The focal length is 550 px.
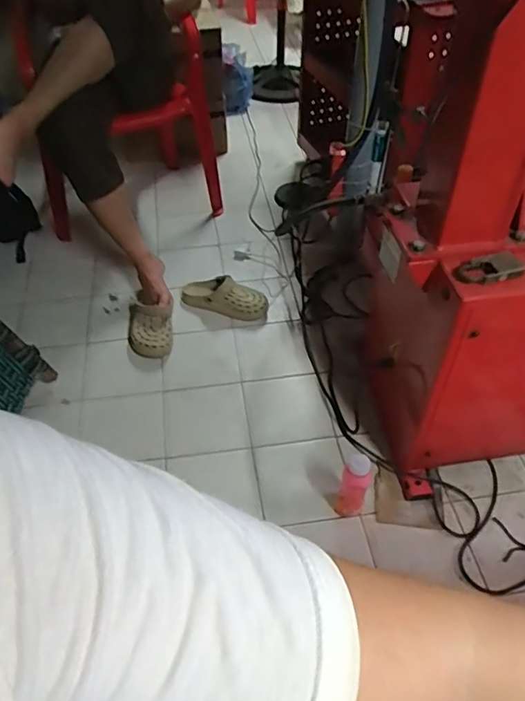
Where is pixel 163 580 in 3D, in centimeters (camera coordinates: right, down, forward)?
(-3.8, 8.7, 21.0)

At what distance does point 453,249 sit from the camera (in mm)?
941

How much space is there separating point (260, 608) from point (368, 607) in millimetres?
55

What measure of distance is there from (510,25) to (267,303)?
3.245ft

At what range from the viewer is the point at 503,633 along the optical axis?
0.255 meters

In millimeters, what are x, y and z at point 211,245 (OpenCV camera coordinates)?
(-175, -358, 1876)

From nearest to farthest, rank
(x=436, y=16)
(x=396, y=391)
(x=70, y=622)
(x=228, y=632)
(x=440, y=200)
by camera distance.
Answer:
(x=70, y=622) < (x=228, y=632) < (x=440, y=200) < (x=396, y=391) < (x=436, y=16)

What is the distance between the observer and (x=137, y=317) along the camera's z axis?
155.4cm

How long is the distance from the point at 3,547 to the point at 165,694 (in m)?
0.084

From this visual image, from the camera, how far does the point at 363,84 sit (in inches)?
58.38

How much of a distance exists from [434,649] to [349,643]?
1.68 inches

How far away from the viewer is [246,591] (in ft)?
0.742

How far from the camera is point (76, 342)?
1622 mm

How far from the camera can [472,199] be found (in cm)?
88.0

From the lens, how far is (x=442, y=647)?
0.809 feet

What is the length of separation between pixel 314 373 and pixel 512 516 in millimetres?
571

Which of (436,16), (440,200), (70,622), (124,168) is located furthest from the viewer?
(124,168)

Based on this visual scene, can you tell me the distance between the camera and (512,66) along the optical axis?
746 millimetres

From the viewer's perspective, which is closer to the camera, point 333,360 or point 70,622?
point 70,622

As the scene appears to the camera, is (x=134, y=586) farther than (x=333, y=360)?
No

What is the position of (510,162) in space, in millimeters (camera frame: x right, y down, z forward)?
(373, -282, 831)

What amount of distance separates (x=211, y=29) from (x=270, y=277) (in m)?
1.004

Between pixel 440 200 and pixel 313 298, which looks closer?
pixel 440 200
